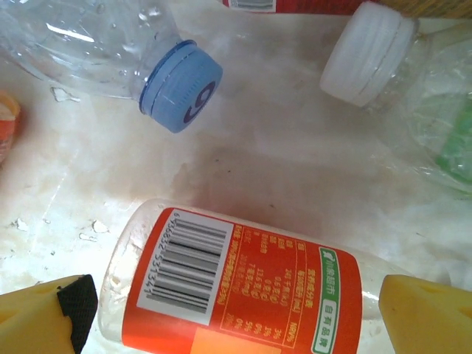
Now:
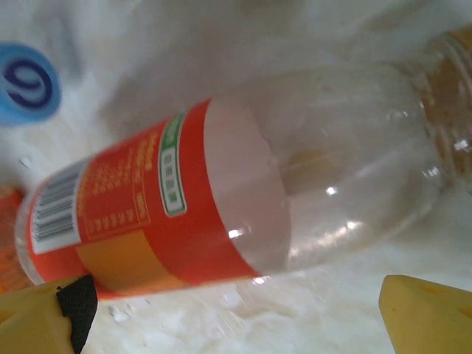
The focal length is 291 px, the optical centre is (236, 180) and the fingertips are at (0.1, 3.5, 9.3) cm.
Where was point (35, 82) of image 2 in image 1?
[203, 100]
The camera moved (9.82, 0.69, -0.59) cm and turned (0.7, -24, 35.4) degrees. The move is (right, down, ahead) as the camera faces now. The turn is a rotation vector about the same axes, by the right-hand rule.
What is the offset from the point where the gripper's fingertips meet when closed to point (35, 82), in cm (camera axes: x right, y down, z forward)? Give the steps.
Match in image 1: (203, 100)
Lens distortion: small
Corrected for the turn = (203, 100) rotated by (-0.7, 24, -35.4) degrees = (279, 100)
Parallax in x = 279 − 35 = 244 px
Pixels from centre = 279 − 236 = 43 px
Depth = (focal length × move right − pixels from centre × move ahead) / parallax = (291 × 9.82 − 43 × (-0.59)) / 244 = (2857.62 − (-25.37)) / 244 = 2882.99 / 244 = 11.8 cm
Right of the camera = (x − centre x) × depth / focal length = (35 − 236) × 11.8 / 291 = -8.2 cm
Down from the camera = (y − centre y) × depth / focal length = (82 − 180) × 11.8 / 291 = -4.0 cm
From the fingertips = (right, down, depth) − fingertips = (-8.2, -4.0, 11.8) − (0.1, 3.5, 9.3) = (-8.3, -7.5, 2.5) cm
Is that point where the fingertips would close? no
